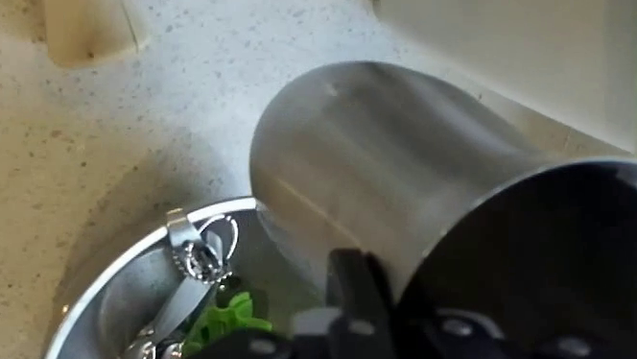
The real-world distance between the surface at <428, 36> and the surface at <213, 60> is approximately 11.5 centimeters.
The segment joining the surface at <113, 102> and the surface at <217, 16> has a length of 7.0 centimeters.
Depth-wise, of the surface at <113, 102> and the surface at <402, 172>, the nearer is the surface at <402, 172>.
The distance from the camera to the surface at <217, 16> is 36.7 centimeters.
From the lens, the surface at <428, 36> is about 38.9 centimeters away.
